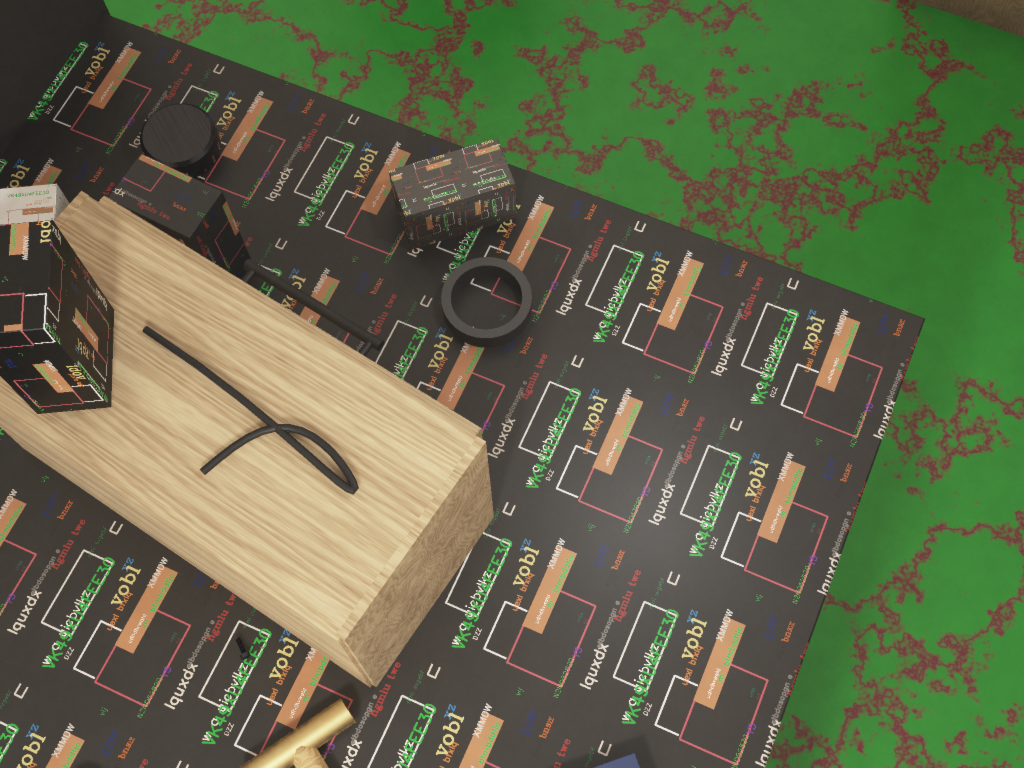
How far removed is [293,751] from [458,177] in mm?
603

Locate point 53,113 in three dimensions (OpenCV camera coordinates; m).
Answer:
(-0.532, -0.314, 1.499)

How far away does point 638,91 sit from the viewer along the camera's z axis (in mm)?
2344

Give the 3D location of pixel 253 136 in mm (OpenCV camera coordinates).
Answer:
(-297, -284, 1482)

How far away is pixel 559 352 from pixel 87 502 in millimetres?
509

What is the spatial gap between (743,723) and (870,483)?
915 mm

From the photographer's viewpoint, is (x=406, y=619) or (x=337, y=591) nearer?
(x=337, y=591)

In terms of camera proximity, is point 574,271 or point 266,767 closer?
point 266,767

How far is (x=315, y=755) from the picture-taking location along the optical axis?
1192 mm

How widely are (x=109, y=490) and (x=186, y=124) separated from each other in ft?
1.620

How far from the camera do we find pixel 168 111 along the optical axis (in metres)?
1.455

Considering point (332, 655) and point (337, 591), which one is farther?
point (332, 655)

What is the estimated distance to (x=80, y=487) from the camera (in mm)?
1317

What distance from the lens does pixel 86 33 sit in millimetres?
1543

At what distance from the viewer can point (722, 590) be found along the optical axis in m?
1.267

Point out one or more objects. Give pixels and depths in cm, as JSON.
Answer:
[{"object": "box", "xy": [454, 193], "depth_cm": 136.1}]

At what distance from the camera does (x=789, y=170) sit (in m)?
2.273

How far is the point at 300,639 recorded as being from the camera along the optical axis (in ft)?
4.119
